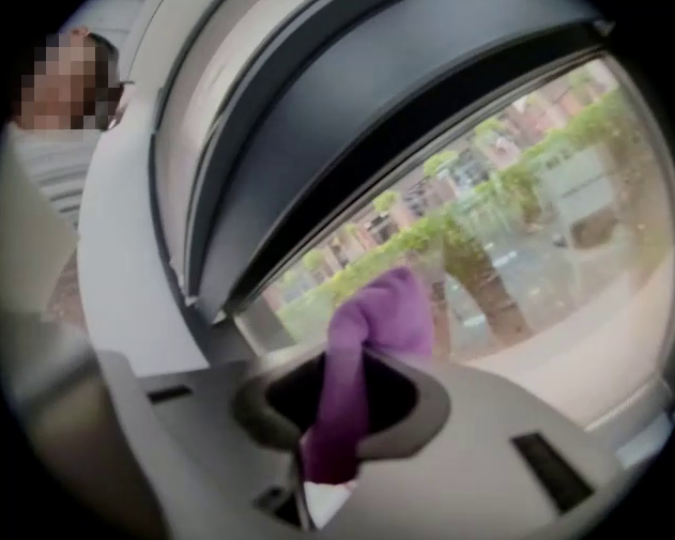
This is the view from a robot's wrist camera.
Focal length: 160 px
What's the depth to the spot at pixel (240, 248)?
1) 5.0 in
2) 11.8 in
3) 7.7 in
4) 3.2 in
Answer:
1) 5.0 in
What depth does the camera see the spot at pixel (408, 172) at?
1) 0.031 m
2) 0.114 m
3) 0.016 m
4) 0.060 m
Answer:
2) 0.114 m
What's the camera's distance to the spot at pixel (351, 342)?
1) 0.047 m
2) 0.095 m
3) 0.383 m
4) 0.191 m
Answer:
2) 0.095 m
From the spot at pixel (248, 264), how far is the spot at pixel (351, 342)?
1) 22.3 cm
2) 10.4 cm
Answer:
2) 10.4 cm
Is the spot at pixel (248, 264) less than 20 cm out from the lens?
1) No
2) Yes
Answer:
2) Yes
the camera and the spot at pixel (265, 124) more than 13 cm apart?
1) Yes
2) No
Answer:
2) No
